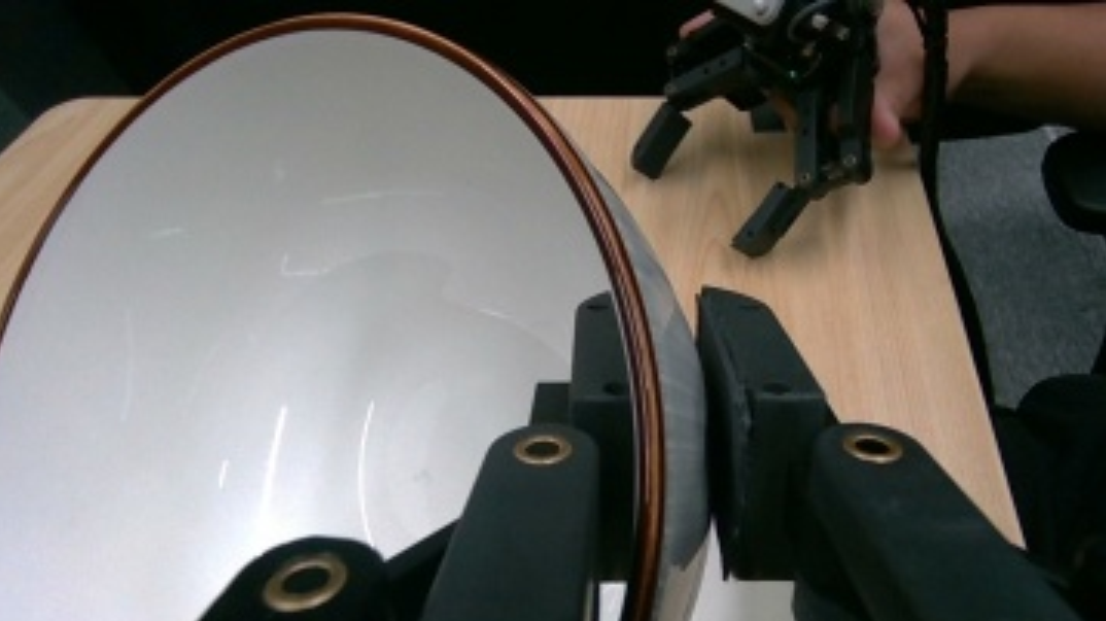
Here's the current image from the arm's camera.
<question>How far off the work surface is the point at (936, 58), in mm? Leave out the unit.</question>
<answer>63</answer>
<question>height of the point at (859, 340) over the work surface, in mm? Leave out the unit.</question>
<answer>0</answer>
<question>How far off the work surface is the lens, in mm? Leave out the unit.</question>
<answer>253</answer>
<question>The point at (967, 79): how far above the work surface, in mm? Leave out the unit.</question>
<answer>35</answer>
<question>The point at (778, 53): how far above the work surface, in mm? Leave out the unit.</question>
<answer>80</answer>
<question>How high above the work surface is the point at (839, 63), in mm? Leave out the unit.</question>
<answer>80</answer>
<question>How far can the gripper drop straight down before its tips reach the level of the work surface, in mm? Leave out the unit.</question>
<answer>169</answer>
